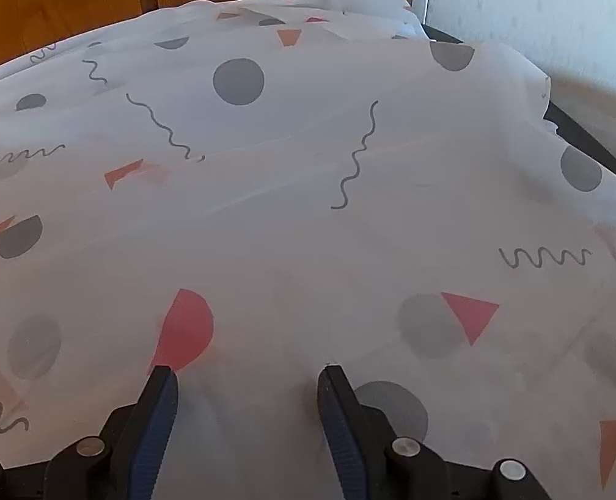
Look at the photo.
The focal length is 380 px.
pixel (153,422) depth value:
0.082 m.
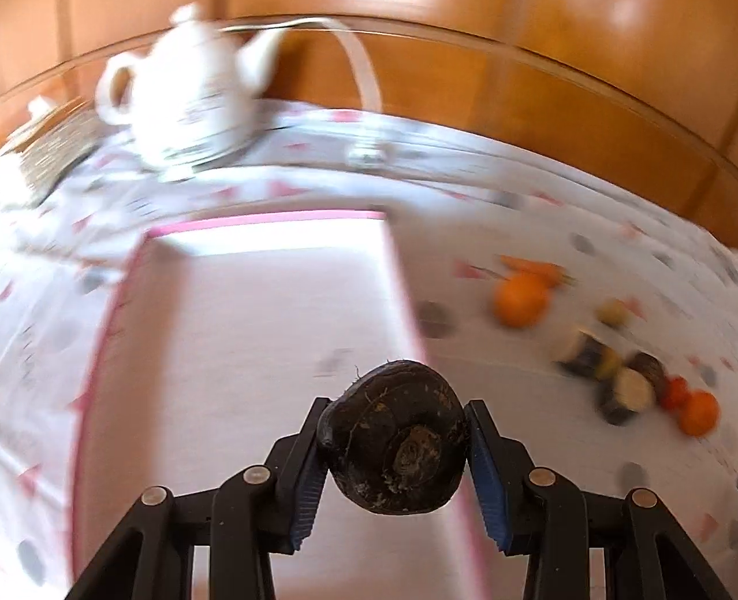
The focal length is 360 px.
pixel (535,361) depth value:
0.224 m.
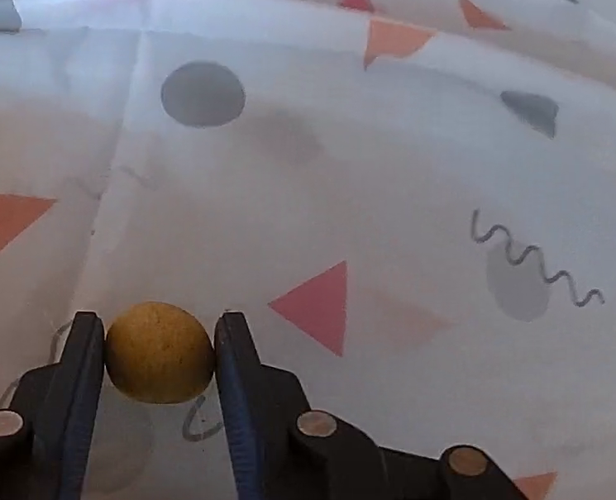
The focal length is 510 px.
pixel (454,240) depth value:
0.174 m.
